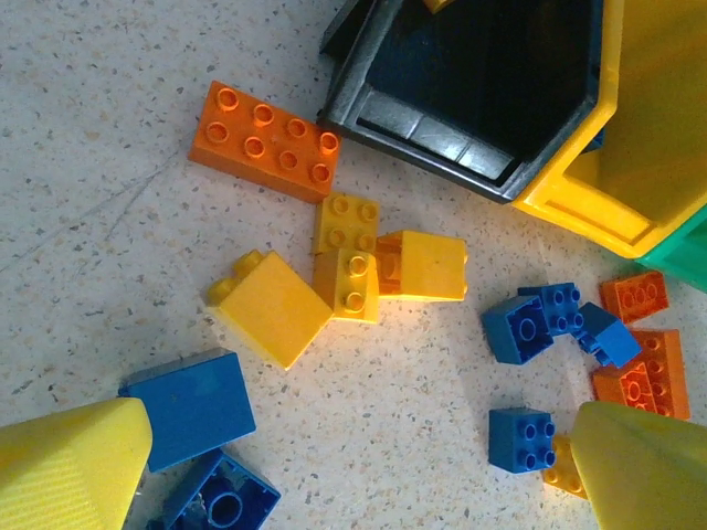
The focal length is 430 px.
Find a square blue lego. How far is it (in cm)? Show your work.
Position in the image: (521, 433)
Edges: (489, 440), (551, 440)
Size in the image = 551 - 489 = 62 px
Real size ≈ 3.6 cm
Depth = focal length × real size / size in the image = 430 × 3.6 / 62 = 25.0 cm
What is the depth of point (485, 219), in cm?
27.2
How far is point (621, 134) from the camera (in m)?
0.316
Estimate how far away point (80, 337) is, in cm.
16.8
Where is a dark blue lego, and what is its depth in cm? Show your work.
Position in the image: (560, 297)
Edges: (548, 285), (553, 335)
Size in the image = √((553 - 548)² + (335 - 285)²) = 50 px
Real size ≈ 3.0 cm
Depth = focal length × real size / size in the image = 430 × 3.0 / 50 = 25.8 cm
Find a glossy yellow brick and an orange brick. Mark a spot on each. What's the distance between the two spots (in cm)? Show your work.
Glossy yellow brick: pixel (268, 306), depth ≈ 17.1 cm
Orange brick: pixel (251, 140), depth ≈ 18.5 cm
Difference across the image ≈ 7.1 cm
Depth difference = 18.5 - 17.1 = 1.4 cm
Total distance = √(difference across the image² + depth difference²) = √(7.1² + 1.4²) = 7.2 cm
